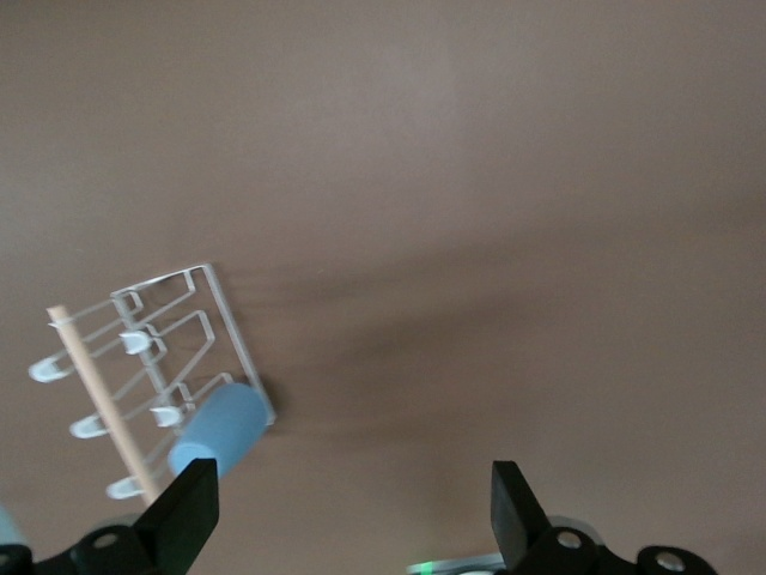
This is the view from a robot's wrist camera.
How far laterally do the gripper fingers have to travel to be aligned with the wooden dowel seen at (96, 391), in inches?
left 10.4in
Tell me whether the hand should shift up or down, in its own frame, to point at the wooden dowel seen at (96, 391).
down
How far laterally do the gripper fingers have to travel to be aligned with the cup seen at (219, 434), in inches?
left 6.7in
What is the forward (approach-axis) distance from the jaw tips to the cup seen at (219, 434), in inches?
12.8in
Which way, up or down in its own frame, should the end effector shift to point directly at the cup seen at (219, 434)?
down
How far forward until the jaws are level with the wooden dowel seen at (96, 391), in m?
0.266m
